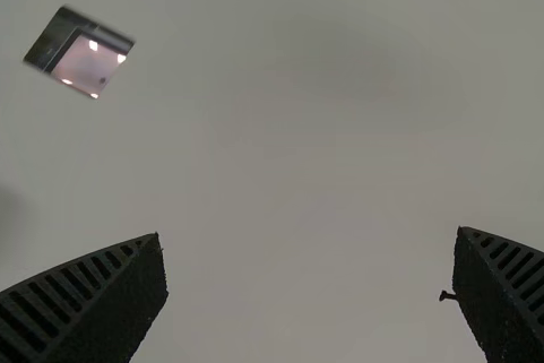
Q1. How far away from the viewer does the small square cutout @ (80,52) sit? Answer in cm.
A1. About 32.0 cm.

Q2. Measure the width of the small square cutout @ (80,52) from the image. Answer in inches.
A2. Approximately 2.4 in.

